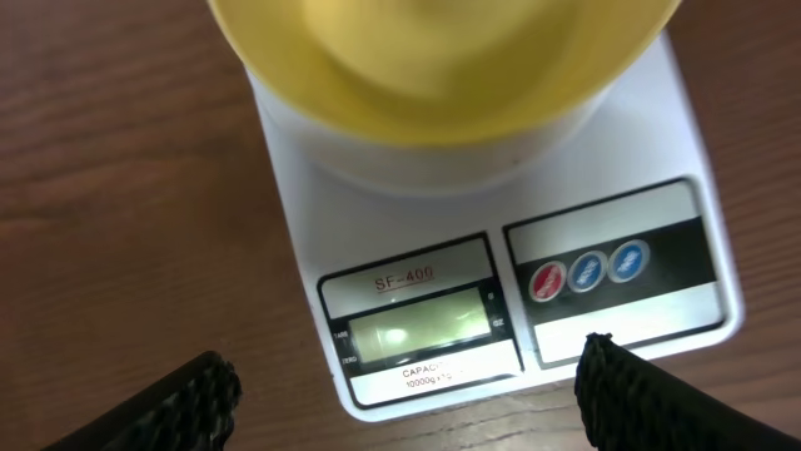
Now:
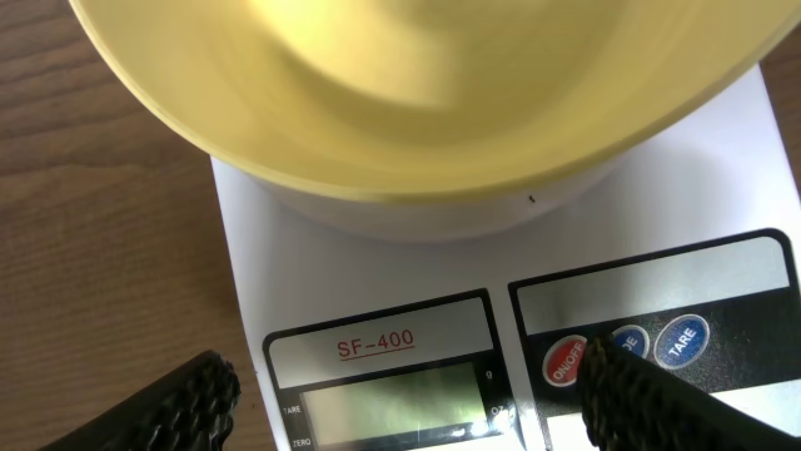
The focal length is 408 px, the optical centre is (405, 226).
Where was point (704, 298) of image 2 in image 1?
[640, 229]
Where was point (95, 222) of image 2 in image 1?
[162, 204]
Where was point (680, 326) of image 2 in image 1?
[625, 250]
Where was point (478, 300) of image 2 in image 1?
[480, 240]
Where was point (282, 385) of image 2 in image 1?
[333, 316]
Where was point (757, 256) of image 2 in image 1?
[676, 196]
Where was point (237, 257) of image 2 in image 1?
[293, 219]
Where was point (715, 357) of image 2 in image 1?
[651, 271]
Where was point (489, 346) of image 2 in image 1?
[490, 274]
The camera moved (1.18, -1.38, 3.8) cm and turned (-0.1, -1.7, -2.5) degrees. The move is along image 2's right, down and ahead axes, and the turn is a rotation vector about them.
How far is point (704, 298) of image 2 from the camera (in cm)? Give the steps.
In image 1: (640, 229)
Lens distortion: small
With the camera's turn undone = (640, 229) rotated by (0.1, 1.7, 2.5) degrees = (656, 239)
Parallax in y = 239 - 298 = -59 px
Pixels from centre = 239 - 226 = 13 px
Depth = (focal length * move down - pixels from centre * move ahead) / parallax = (408 * (-1.38) - 13 * 3.8) / (-59) = (-563.04 - 49.4) / (-59) = -612.44 / (-59) = 10.4 cm
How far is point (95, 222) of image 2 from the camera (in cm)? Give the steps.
In image 1: (162, 204)
Lens distortion: small
With the camera's turn undone = (162, 204) rotated by (0.1, 1.7, 2.5) degrees = (179, 194)
Parallax in x = 179 - 95 = 84 px
Pixels from centre = 179 - 405 = -226 px
Depth = (focal length * move right - pixels from centre * move ahead) / parallax = (408 * 1.18 - (-226) * 3.8) / 84 = (481.44 - (-858.8)) / 84 = 1340.24 / 84 = 16.0 cm
